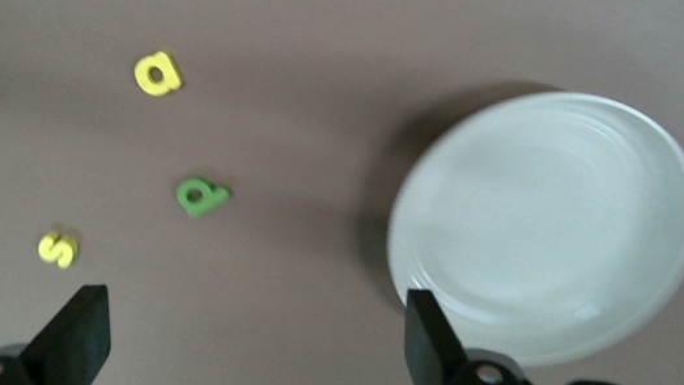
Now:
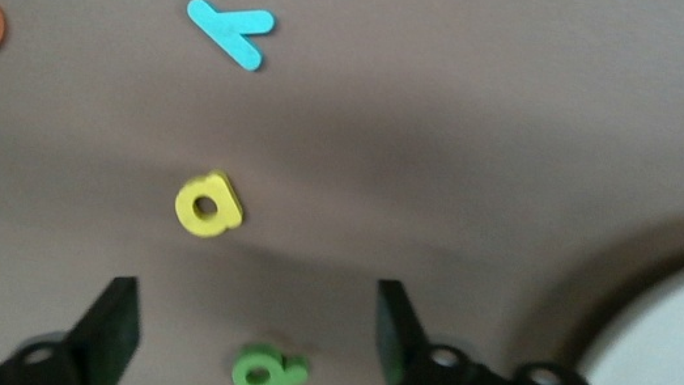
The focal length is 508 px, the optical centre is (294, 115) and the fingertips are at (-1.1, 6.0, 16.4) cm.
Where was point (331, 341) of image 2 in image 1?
[245, 172]
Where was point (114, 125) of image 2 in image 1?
[92, 17]
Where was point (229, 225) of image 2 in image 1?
[172, 87]
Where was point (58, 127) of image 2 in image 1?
[55, 20]
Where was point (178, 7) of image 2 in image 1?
out of view
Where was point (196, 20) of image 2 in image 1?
out of view
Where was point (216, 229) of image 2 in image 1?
[163, 90]
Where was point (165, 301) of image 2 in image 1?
[129, 142]
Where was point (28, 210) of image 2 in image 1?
[35, 78]
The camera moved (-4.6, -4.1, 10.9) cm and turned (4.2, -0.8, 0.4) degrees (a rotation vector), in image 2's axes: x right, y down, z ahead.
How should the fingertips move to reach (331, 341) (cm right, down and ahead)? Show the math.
In image 1: (245, 172)
Lens distortion: small
With the camera's turn undone = (245, 172) rotated by (-4.2, 0.8, -0.4) degrees = (252, 210)
Shift in y = 210 − 341 = -131 px
Pixels from centre = 210 − 115 = 95 px
Depth = (focal length × move down − pixels from centre × move ahead) / shift = (508 × (-4.1) − 95 × 10.9) / (-131) = (-2082.8 − 1035.5) / (-131) = -3118.3 / (-131) = 23.8 cm
Right of the camera = (x − centre x) × depth / focal length = (331 − 294) × 23.8 / 508 = 1.7 cm
Down from the camera = (y − centre y) × depth / focal length = (341 − 115) × 23.8 / 508 = 10.6 cm
From the fingertips = (right, down, depth) − fingertips = (1.7, 10.6, 23.8) − (-1.1, 6.0, 16.4) = (2.8, 4.6, 7.4) cm
Between the fingers? no
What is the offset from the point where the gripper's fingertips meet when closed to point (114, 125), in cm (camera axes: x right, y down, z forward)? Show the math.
In image 1: (92, 17)
Lens distortion: small
With the camera's turn undone = (92, 17) rotated by (-4.2, 0.8, -0.4) degrees = (102, 57)
Shift in y = 57 − 125 = -68 px
Pixels from centre = 57 − 115 = -58 px
Depth = (focal length × move down − pixels from centre × move ahead) / shift = (508 × (-4.1) − (-58) × 10.9) / (-68) = (-2082.8 − (-632.2)) / (-68) = -1450.6 / (-68) = 21.3 cm
Right of the camera = (x − centre x) × depth / focal length = (114 − 294) × 21.3 / 508 = -7.5 cm
Down from the camera = (y − centre y) × depth / focal length = (125 − 115) × 21.3 / 508 = 0.4 cm
From the fingertips = (right, down, depth) − fingertips = (-7.5, 0.4, 21.3) − (-1.1, 6.0, 16.4) = (-6.4, -5.6, 4.9) cm
Between the fingers? no
